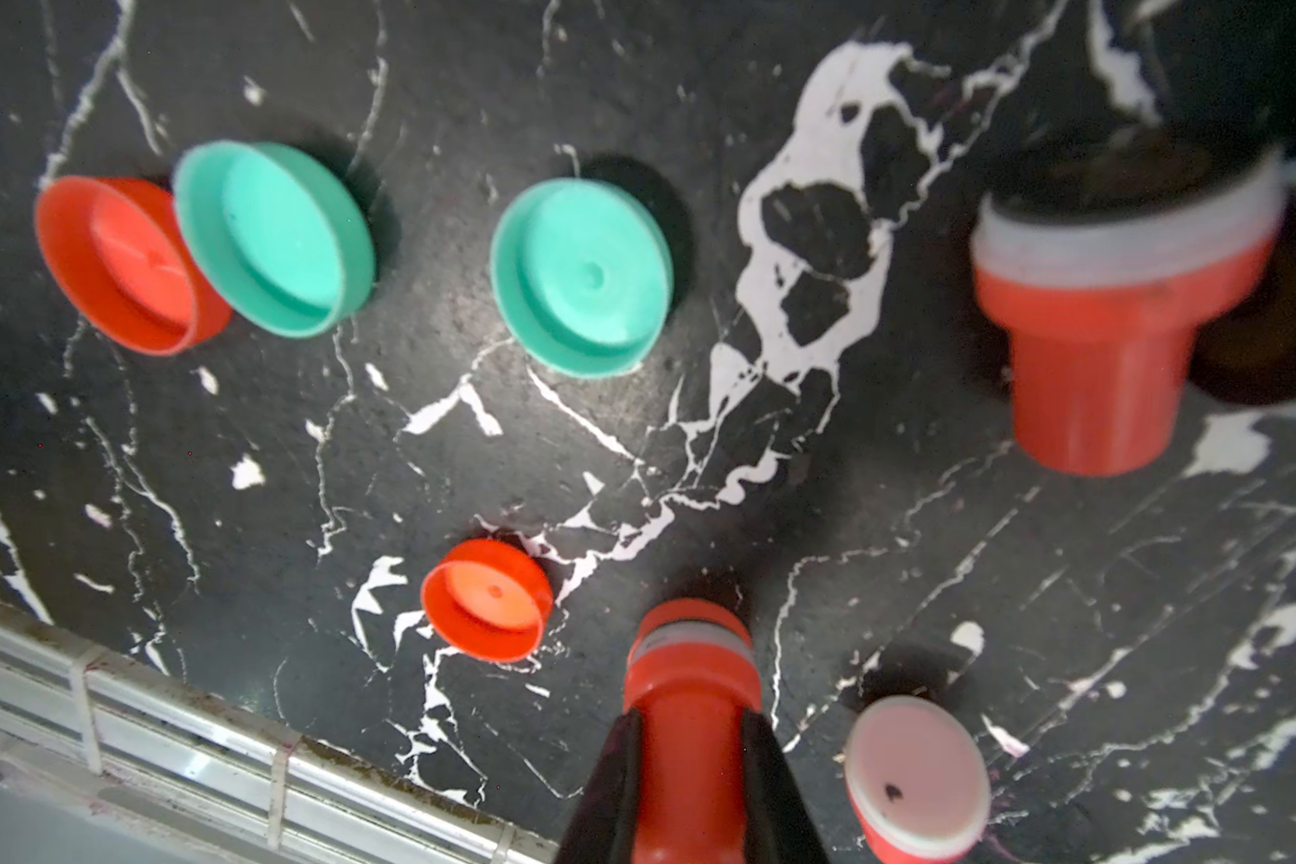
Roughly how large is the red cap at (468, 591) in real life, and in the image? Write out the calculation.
Real size ≈ 2.6 cm
Opposite edges: (427, 575), (546, 623)
Size in the image = √((546 − 427)² + (623 − 575)²) = 128 px
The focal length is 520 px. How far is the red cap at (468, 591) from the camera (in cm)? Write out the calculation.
Depth = focal length × real size / size in the image = 520 × 2.6 / 128 = 10.6 cm
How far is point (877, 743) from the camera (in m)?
0.10
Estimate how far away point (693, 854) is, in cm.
6.9
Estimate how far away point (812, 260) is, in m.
0.08
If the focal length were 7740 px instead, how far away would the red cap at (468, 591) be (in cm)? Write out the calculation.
Depth = focal length × real size / size in the image = 7740 × 2.6 / 128 = 157.2 cm
